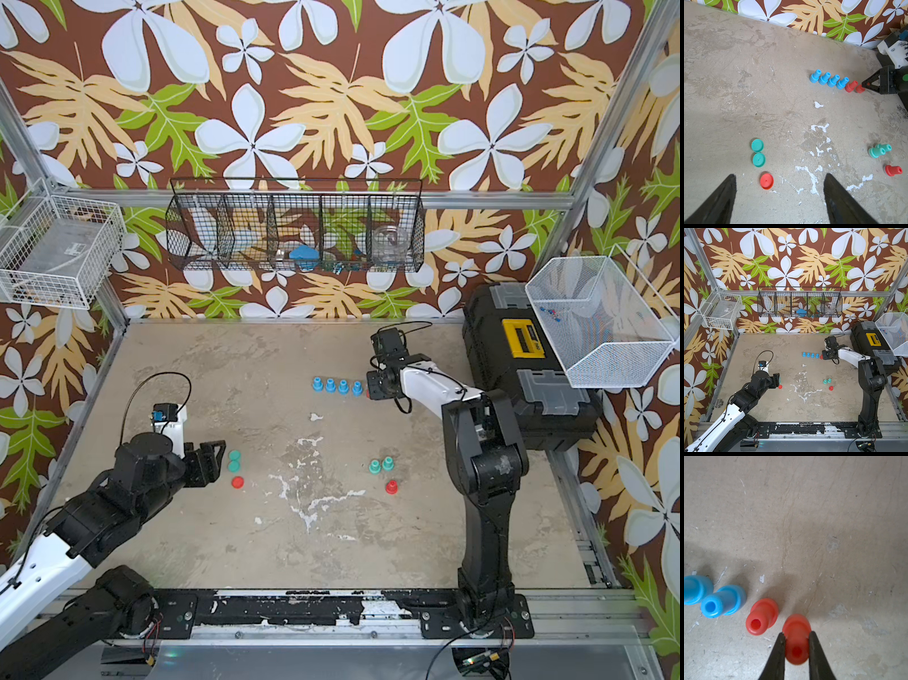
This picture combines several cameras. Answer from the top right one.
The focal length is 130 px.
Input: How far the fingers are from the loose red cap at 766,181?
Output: 6.8 inches
